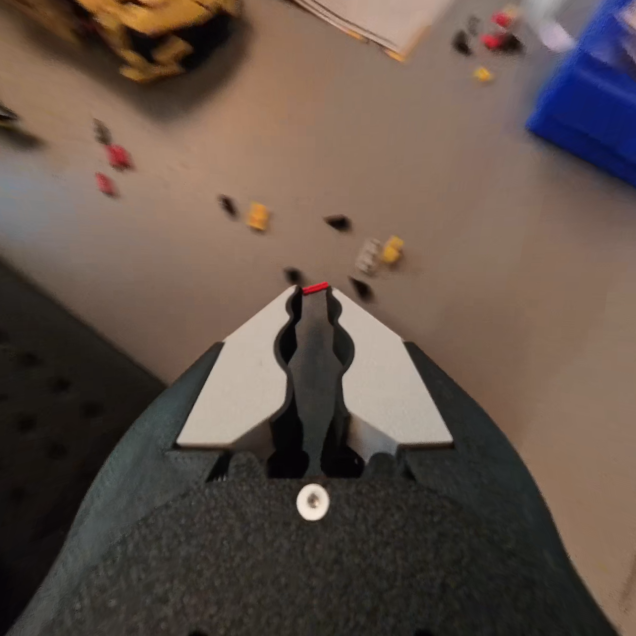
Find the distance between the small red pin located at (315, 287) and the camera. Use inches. Approximately 6.7 inches.
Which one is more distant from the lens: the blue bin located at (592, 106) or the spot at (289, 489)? The blue bin located at (592, 106).
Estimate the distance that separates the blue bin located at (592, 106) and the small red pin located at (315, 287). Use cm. Approximately 19.7 centimetres.
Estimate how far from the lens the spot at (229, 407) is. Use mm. Approximately 72 millimetres.
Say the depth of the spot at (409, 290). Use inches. Approximately 6.9 inches.
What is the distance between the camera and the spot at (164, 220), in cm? Approximately 17.8 centimetres.
